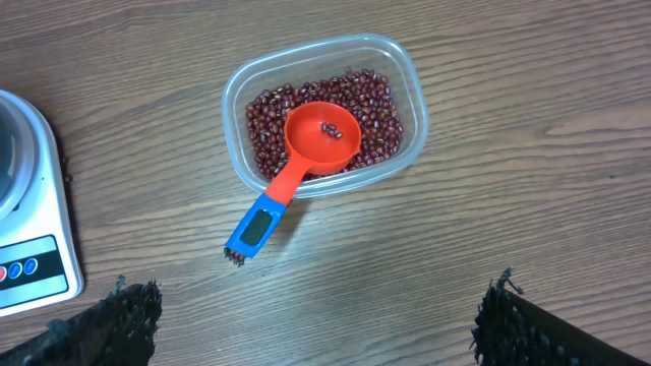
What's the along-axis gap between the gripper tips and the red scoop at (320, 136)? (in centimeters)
About 20.8cm.

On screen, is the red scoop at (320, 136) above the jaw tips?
Yes.

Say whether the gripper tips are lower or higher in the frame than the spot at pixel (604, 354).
Higher.

